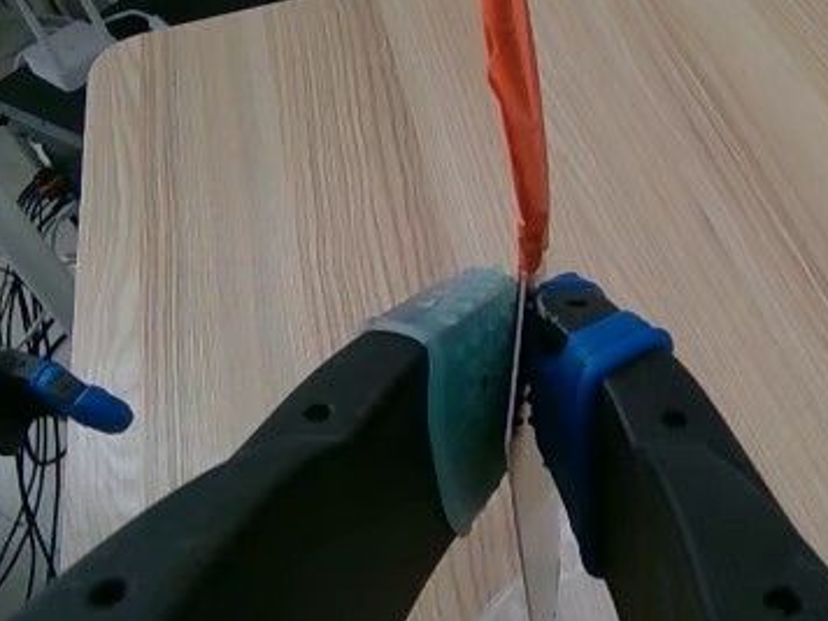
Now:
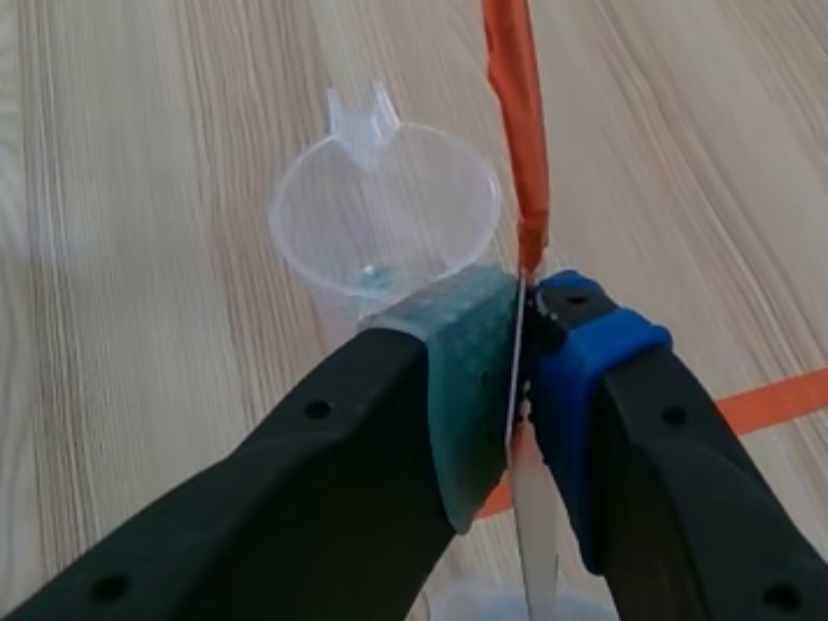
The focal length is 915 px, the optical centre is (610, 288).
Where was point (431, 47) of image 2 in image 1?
hidden
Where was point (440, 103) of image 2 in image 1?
hidden
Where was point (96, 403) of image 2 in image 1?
out of view
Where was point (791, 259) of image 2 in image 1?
out of view
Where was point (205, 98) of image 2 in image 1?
hidden
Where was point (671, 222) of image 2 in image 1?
out of view
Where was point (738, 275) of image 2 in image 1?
out of view
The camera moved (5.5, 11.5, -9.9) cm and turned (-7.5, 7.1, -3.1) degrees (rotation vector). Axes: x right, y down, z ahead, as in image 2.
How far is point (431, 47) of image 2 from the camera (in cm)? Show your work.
Same point in image 1: hidden, so can't triangulate
Depth ~ 55.2 cm
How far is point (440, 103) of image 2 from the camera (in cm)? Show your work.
Same point in image 1: hidden, so can't triangulate
Depth ~ 53.0 cm
